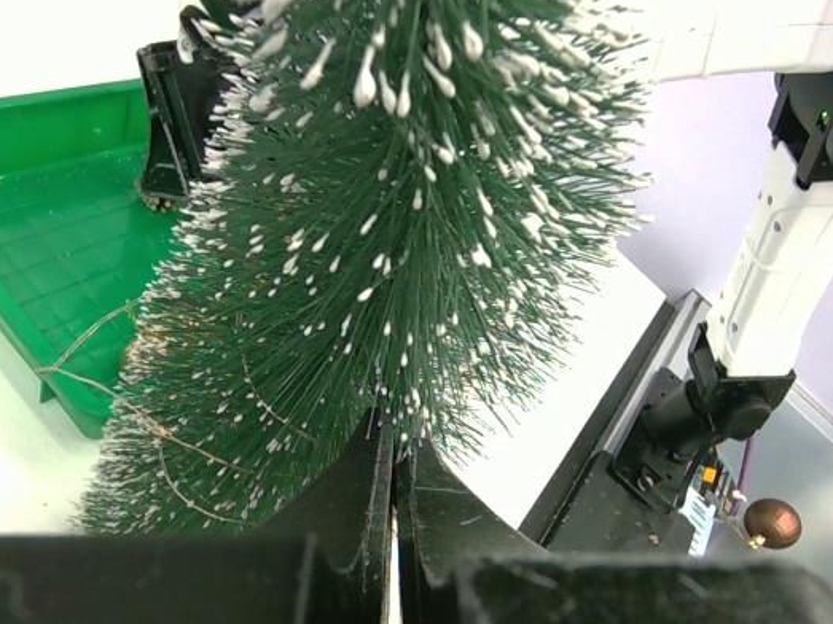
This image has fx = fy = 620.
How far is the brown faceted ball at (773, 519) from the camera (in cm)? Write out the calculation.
Physical span ≈ 4.7 cm
Endpoints: (773, 499), (773, 548)
Span in the image = 548 - 499 = 49 px
Distance from the camera = focal length × physical span / span in the image = 620 × 4.7 / 49 = 59.5 cm
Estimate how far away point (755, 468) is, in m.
0.691
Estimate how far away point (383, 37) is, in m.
0.093
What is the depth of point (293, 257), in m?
0.123
